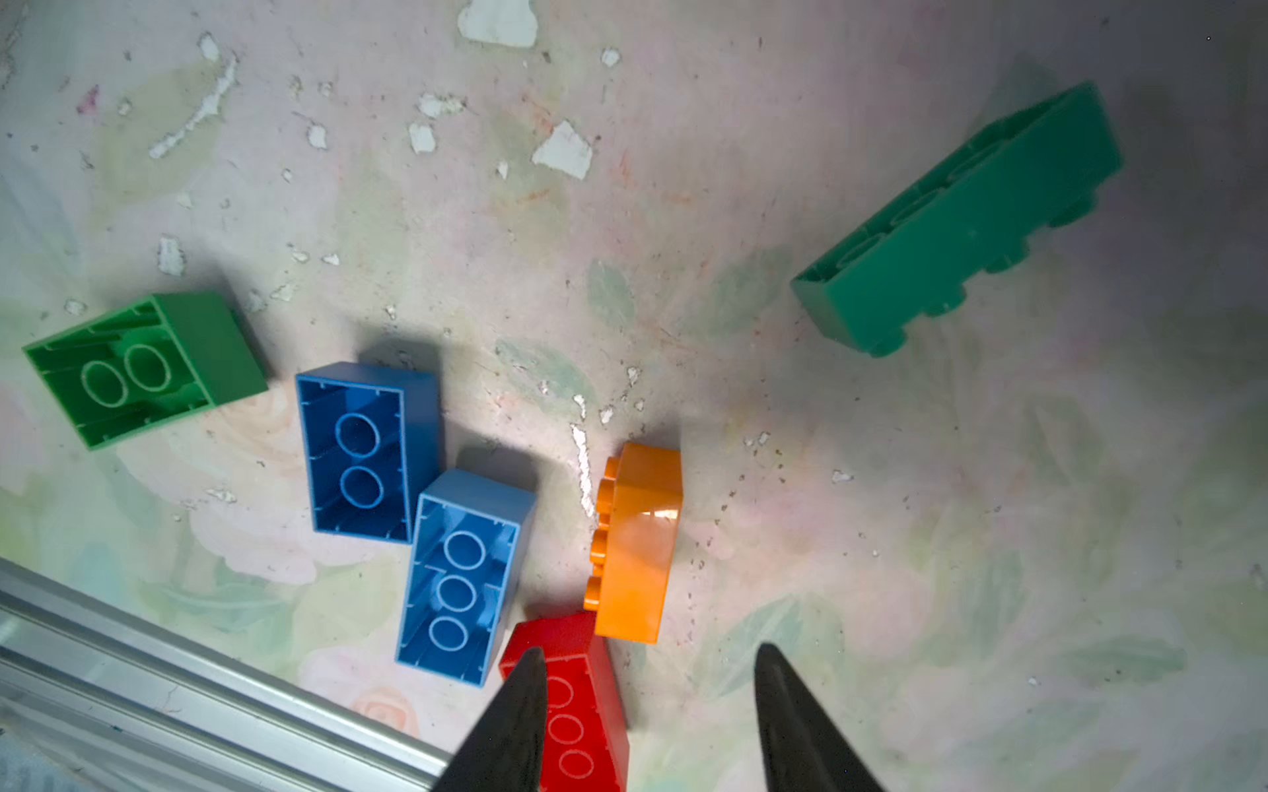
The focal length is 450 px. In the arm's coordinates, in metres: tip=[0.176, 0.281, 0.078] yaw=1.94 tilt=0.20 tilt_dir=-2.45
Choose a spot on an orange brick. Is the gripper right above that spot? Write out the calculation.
Orange brick: pixel (640, 488)
Spot straight below the gripper: (650, 569)
Error right in the image ≈ -0.002 m
Error up in the image ≈ 0.022 m
Image right, in the arm's axes = (cos(yaw), sin(yaw)) = (cos(1.94), sin(1.94)) = (-0.361, 0.933)
Image up, in the arm's axes = (-sin(yaw), cos(yaw)) = (-0.933, -0.361)
Move = error right · image right + error up · image up = -0.002 · (-0.361, 0.933) + 0.022 · (-0.933, -0.361) = (-0.020, -0.010) m
New position = tip + move = (0.176, 0.281) + (-0.020, -0.010) = (0.156, 0.271) m
Length of the move = √((-0.020)² + (-0.010)²) = 0.022 m
Lined up (within 0.02 m)? 0.022 ≥ 0.02, so no
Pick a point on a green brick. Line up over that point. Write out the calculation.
Green brick: pixel (152, 364)
Spot straight below the gripper: (650, 569)
Error right in the image ≈ -0.151 m
Error up in the image ≈ 0.050 m
Image right, in the arm's axes = (cos(yaw), sin(yaw)) = (cos(1.94), sin(1.94)) = (-0.361, 0.933)
Image up, in the arm's axes = (-sin(yaw), cos(yaw)) = (-0.933, -0.361)
Move = error right · image right + error up · image up = -0.151 · (-0.361, 0.933) + 0.050 · (-0.933, -0.361) = (0.008, -0.159) m
New position = tip + move = (0.176, 0.281) + (0.008, -0.159) = (0.184, 0.122) m
Length of the move = √(0.008² + (-0.159)²) = 0.159 m
Already lined up (within 0.02 m)? 0.159 ≥ 0.02, so no
